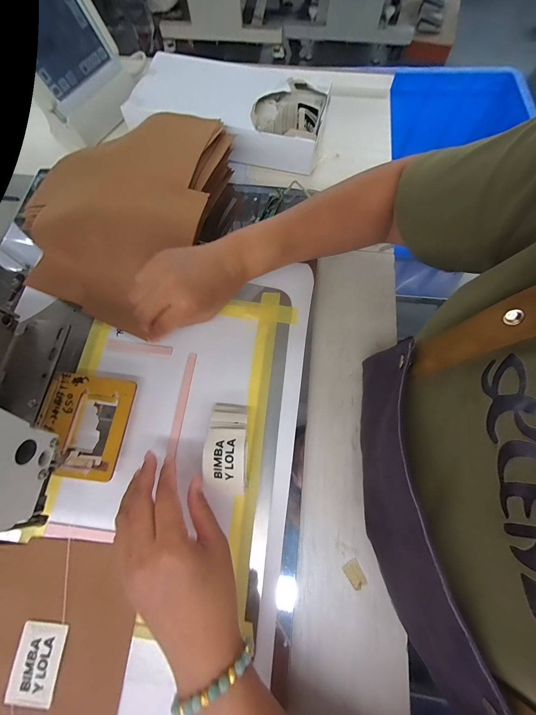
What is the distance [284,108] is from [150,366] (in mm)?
463

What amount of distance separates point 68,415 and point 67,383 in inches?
1.41

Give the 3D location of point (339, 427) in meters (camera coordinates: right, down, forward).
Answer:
(0.087, 0.086, 0.334)

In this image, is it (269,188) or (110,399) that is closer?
(110,399)

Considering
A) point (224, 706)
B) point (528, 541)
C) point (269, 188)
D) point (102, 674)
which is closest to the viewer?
point (528, 541)

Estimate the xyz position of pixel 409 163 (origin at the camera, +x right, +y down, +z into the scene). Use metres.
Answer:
(0.154, -0.211, 0.296)

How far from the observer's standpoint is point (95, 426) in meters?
0.311

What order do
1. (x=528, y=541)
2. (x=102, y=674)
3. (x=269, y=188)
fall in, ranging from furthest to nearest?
(x=269, y=188) → (x=102, y=674) → (x=528, y=541)

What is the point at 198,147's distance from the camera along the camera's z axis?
36.4cm

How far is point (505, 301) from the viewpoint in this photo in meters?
0.180

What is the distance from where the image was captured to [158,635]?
203 millimetres

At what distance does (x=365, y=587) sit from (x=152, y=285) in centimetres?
37.4

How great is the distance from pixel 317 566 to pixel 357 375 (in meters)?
0.215

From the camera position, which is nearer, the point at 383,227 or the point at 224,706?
the point at 224,706

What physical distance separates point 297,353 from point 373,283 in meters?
0.157

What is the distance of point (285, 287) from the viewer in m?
0.365

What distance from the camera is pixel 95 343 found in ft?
1.132

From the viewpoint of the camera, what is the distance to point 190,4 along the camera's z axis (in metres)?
1.723

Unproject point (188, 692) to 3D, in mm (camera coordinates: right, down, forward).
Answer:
(-55, 230, 187)

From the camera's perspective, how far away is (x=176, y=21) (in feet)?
6.040

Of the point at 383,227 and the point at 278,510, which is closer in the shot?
the point at 278,510

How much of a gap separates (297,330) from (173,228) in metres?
0.192

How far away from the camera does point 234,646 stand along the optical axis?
0.200m
